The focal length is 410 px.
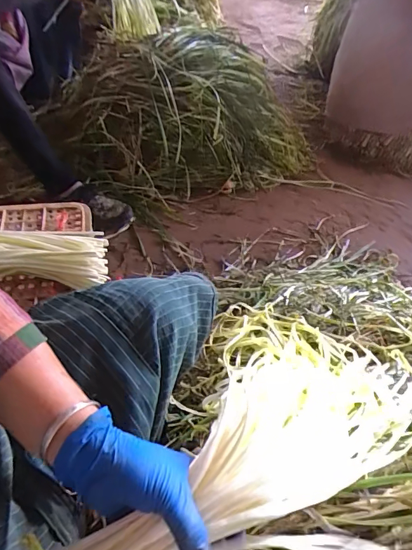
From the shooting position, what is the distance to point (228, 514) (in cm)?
30.7

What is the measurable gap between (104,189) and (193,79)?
390 mm

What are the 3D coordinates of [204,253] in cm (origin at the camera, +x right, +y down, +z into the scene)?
(-0.3, -5.8, 111.6)

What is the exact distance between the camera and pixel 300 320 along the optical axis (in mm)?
703

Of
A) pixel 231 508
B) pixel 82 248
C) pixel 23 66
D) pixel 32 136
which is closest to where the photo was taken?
pixel 231 508

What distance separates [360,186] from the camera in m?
1.37

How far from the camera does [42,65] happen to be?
1351 mm

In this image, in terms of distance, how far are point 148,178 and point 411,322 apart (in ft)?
2.64

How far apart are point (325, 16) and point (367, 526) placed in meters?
1.92

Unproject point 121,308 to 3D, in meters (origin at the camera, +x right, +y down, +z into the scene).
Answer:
(-0.096, 0.038, 0.468)

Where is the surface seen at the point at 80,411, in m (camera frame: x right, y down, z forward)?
(-0.100, 0.109, 0.327)

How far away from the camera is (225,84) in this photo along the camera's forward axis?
44.78 inches

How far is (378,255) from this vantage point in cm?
115.1

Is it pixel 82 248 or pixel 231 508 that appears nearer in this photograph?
pixel 231 508

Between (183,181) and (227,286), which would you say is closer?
(227,286)

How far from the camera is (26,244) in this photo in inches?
25.81

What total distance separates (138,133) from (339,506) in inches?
40.77

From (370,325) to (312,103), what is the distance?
127.0 centimetres

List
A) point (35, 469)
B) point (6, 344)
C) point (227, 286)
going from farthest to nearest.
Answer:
point (227, 286) → point (35, 469) → point (6, 344)

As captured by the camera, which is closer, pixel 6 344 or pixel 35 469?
pixel 6 344

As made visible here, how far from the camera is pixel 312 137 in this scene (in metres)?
1.53

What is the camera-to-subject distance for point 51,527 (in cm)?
36.9

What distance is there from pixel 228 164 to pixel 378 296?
2.119ft
